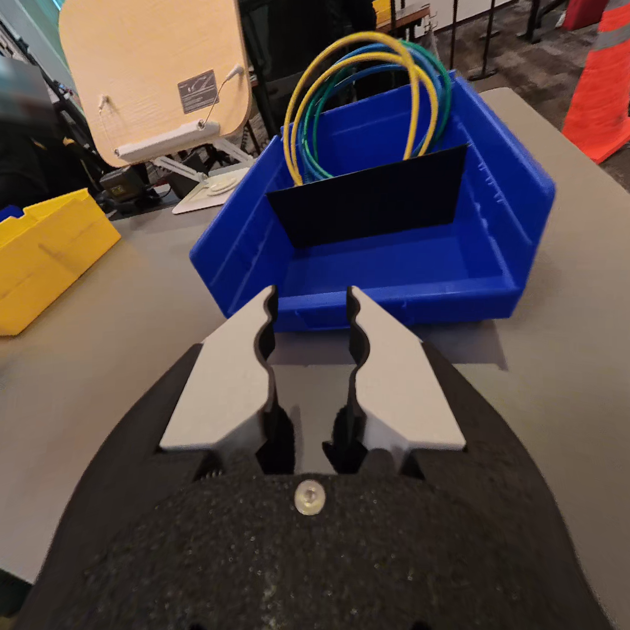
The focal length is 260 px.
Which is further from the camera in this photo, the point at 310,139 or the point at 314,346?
the point at 310,139

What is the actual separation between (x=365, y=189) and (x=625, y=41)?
1682 mm

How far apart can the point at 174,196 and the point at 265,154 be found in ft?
1.61

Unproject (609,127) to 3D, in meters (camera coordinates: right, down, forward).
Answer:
(1.352, -0.862, 1.215)

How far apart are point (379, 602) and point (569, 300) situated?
0.781 ft

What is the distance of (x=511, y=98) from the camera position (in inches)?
17.54

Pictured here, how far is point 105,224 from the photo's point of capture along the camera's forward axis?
54.2 cm

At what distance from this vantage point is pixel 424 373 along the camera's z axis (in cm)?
8.1

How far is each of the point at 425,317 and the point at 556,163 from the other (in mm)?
287

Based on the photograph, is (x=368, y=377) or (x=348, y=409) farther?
(x=348, y=409)

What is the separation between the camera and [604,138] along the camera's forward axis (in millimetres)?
1248

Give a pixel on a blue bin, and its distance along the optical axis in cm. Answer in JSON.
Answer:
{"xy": [511, 218], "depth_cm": 15.5}

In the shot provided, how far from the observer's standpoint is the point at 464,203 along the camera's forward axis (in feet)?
0.78

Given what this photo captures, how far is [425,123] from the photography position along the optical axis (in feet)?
1.04

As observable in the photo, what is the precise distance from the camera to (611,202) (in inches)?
9.36

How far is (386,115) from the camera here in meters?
0.33

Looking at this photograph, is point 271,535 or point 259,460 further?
point 259,460

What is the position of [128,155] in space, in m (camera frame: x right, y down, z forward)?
(-0.326, -0.279, 0.462)
